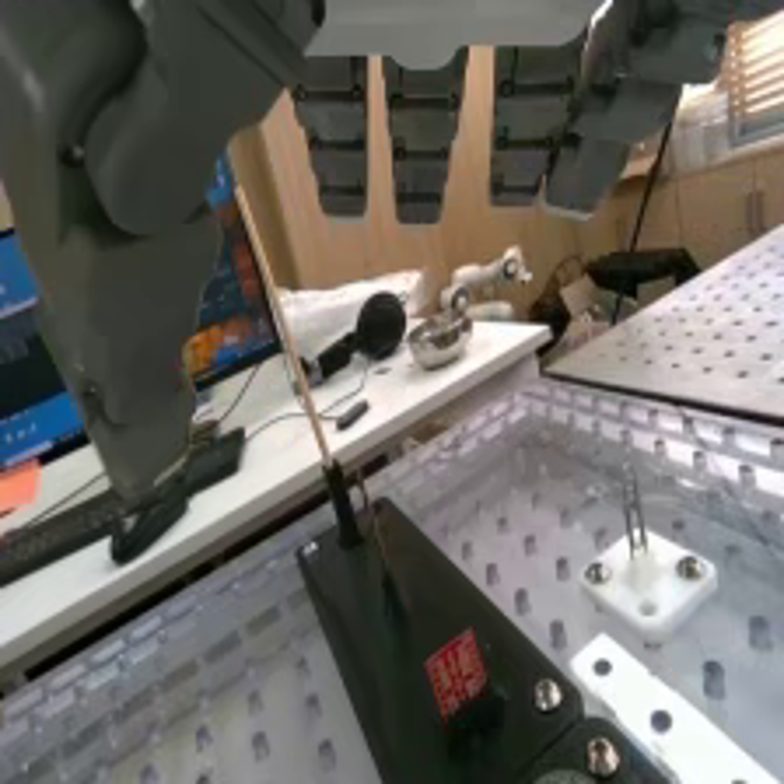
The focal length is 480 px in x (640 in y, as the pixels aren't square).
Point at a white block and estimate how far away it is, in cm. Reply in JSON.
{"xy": [652, 600], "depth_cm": 18.7}
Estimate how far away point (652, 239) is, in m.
2.72
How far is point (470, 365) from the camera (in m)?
0.77
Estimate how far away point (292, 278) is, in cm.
259.6
